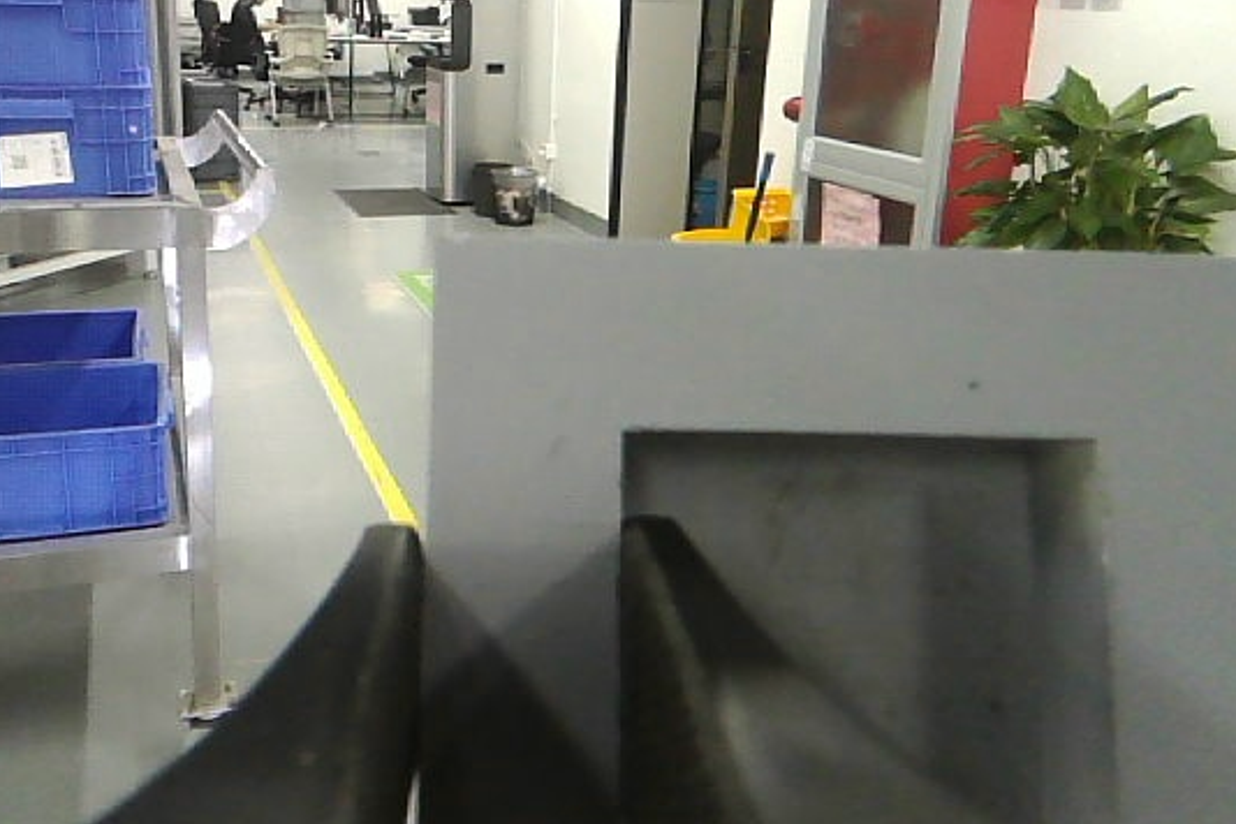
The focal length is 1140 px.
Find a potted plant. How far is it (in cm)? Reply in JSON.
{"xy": [1112, 174], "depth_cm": 237.4}
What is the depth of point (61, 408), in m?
1.90
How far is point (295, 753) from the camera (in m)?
0.07
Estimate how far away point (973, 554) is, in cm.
12.8
